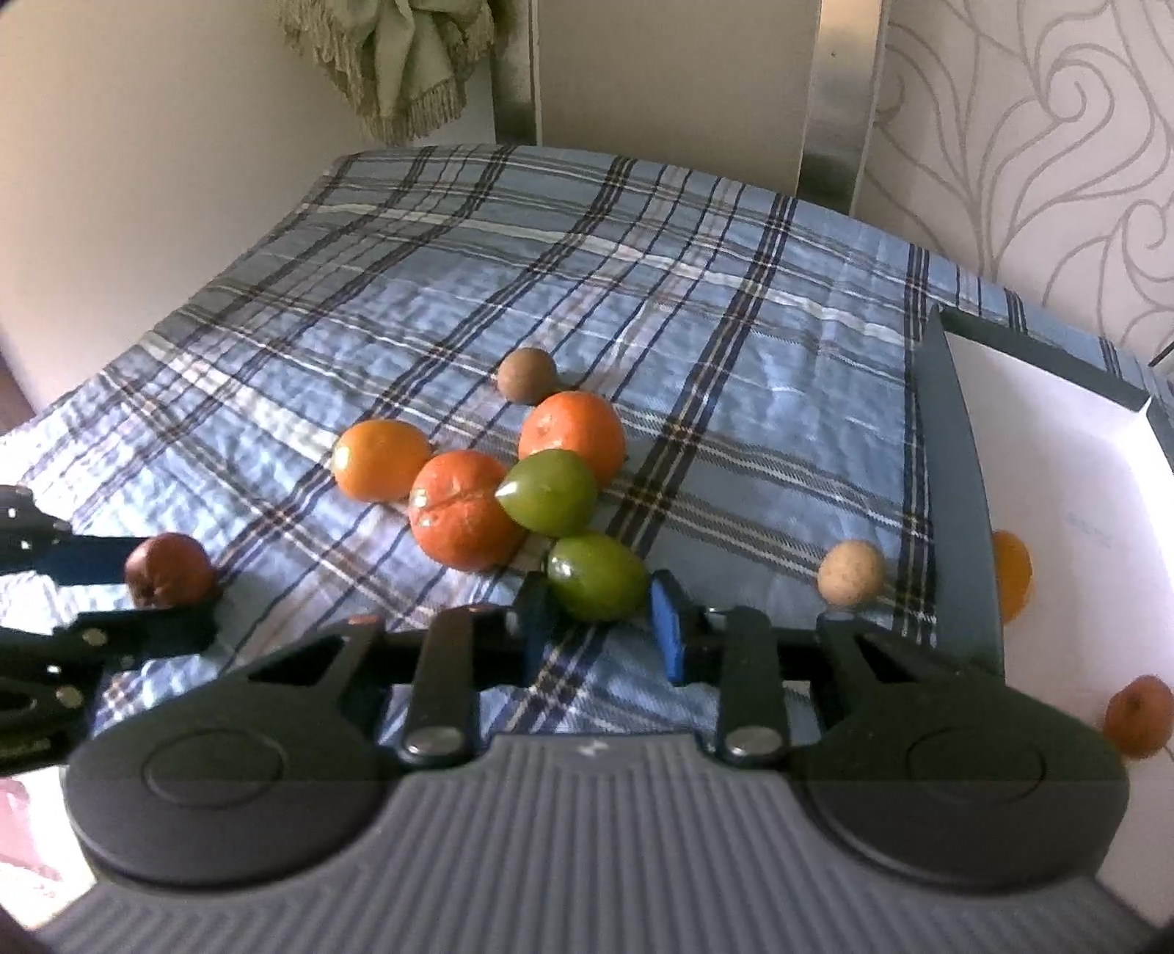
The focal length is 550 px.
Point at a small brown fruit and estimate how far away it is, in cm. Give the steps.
Position in the image: (526, 374)
Opposite edges: (499, 391), (554, 363)
Span in the image = √((554 − 499)² + (391 − 363)²) = 62 px
Real span ≈ 2.6 cm
Depth = focal length × real span ÷ span in the image = 550 × 2.6 ÷ 62 = 23.1 cm
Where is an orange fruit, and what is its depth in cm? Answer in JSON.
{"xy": [1012, 574], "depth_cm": 13.8}
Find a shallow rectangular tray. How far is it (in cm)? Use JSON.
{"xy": [954, 455], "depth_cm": 17.7}
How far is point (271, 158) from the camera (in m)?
0.436
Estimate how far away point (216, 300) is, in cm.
32.6
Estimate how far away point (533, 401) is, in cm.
23.5
